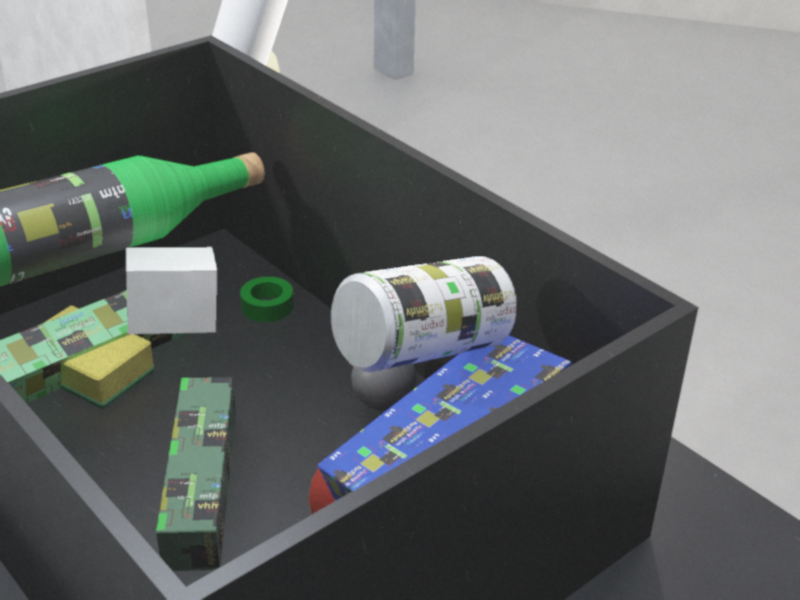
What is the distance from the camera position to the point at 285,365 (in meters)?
1.037

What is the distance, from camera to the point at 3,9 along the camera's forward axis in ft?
8.200

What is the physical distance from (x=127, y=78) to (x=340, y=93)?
6.755ft

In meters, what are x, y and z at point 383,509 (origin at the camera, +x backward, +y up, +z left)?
(-0.610, -0.114, 0.009)

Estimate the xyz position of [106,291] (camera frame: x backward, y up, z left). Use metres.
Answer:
(-1.129, 0.009, 0.296)

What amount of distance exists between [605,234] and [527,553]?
6.000ft

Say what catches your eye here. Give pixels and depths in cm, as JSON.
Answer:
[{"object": "can", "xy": [422, 312], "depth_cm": 73.6}, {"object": "box", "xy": [197, 476], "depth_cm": 85.6}]

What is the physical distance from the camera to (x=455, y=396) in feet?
2.579

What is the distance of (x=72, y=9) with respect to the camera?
7.269 feet

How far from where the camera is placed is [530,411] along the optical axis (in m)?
0.666

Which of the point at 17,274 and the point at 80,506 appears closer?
the point at 80,506

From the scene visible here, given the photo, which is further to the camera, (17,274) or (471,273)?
(17,274)

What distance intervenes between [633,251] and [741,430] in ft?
1.934

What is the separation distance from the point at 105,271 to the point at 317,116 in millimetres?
304

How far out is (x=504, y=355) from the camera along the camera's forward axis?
807 millimetres

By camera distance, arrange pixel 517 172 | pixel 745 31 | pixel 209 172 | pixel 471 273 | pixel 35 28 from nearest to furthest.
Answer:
pixel 471 273 → pixel 209 172 → pixel 35 28 → pixel 517 172 → pixel 745 31

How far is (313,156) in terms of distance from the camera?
1034 millimetres

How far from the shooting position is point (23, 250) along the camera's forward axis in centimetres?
90.9
